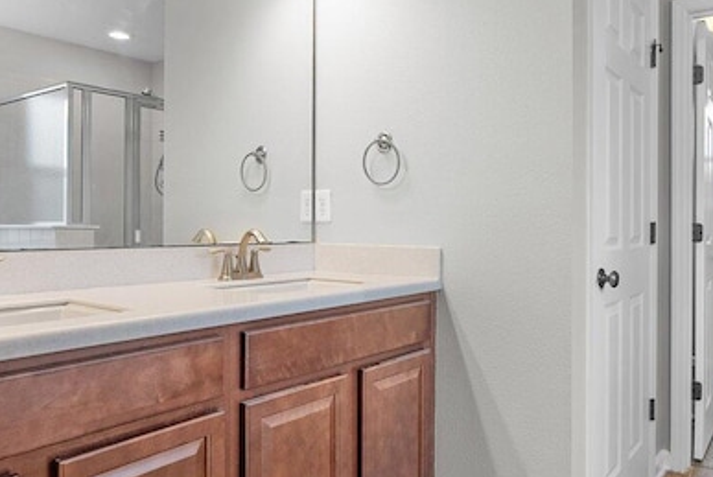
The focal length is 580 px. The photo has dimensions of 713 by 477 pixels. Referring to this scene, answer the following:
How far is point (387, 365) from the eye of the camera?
167 cm

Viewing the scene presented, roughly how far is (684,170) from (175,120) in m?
2.07

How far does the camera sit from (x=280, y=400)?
1397 mm

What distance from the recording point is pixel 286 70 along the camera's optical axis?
2165mm

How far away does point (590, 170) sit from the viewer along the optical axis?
1.65 meters

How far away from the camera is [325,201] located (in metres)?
2.16

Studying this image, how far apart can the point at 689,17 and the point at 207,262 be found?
2.28 metres

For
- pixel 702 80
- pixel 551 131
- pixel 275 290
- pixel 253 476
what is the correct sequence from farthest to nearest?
pixel 702 80 > pixel 275 290 > pixel 551 131 > pixel 253 476

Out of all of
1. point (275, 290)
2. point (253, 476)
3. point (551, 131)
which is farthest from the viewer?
point (275, 290)

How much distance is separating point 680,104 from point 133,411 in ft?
7.83

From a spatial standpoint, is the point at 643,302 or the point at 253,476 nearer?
the point at 253,476

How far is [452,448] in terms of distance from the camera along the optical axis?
1.83 meters

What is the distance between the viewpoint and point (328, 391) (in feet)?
4.93

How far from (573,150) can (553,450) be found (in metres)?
0.86

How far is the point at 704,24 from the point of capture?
2485 millimetres

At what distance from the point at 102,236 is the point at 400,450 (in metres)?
1.05

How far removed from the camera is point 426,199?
187 cm

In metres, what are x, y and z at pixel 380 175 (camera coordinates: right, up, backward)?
(0.09, 0.22, -2.00)

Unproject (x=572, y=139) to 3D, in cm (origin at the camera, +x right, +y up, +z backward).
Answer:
(61, 28, -155)

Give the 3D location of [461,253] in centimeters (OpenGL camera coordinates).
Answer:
(34, -5, -180)

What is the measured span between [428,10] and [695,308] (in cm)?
178

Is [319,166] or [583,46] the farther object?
[319,166]
